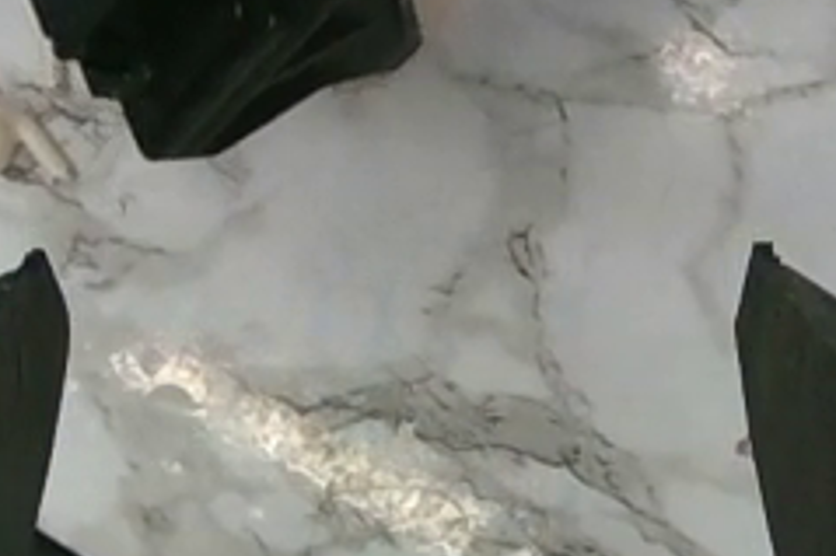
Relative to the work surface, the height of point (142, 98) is 9 cm.
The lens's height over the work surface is 33 cm.
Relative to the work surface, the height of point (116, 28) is 10 cm.
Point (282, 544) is 0 cm above the work surface.
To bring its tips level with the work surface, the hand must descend 18 cm.
